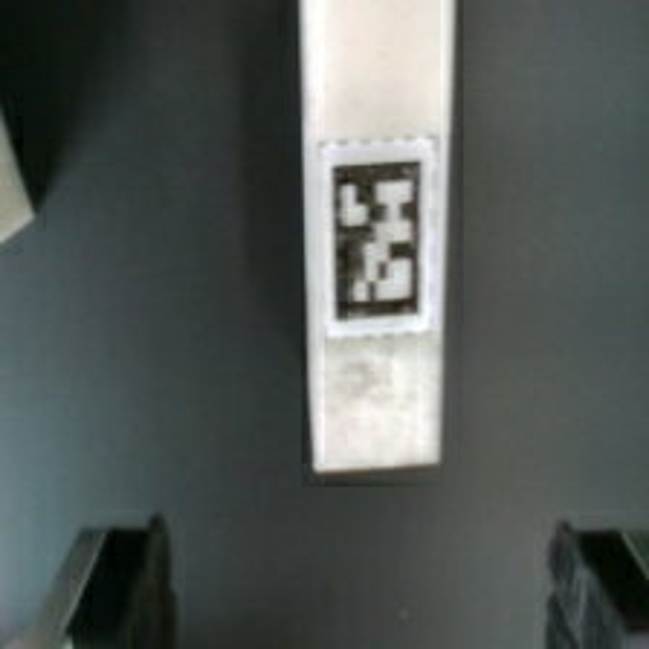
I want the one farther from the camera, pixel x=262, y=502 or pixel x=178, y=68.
pixel x=262, y=502
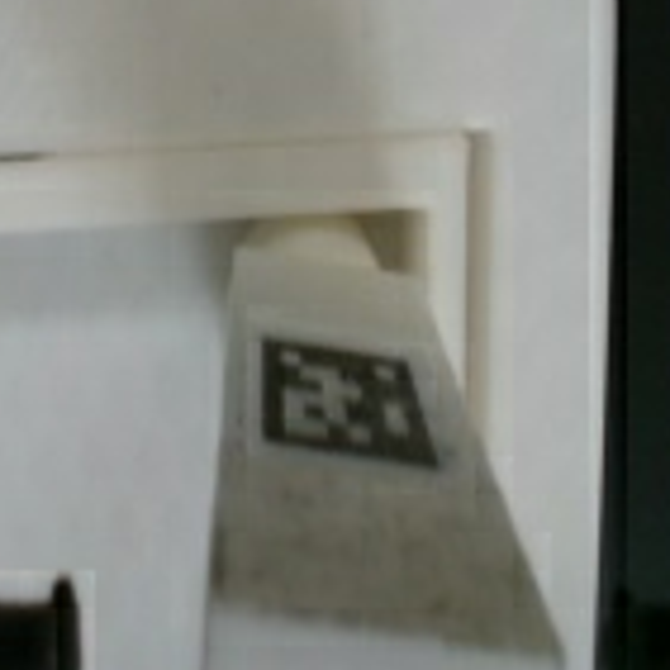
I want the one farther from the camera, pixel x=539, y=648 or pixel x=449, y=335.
pixel x=449, y=335
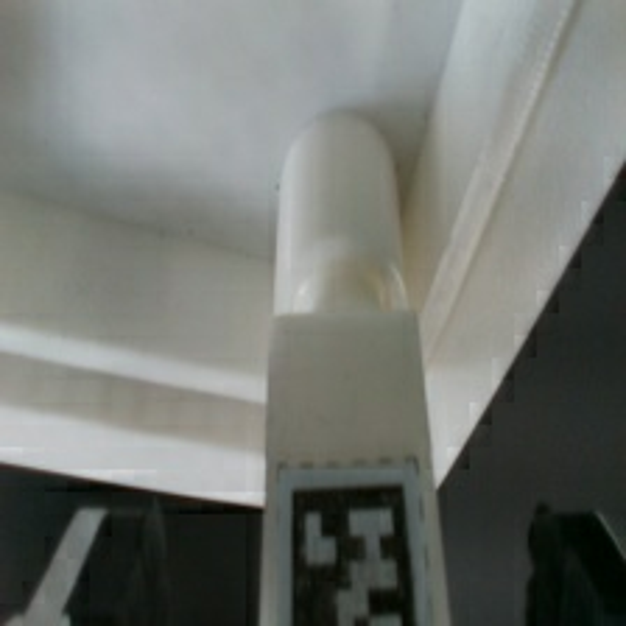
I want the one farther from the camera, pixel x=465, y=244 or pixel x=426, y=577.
pixel x=465, y=244
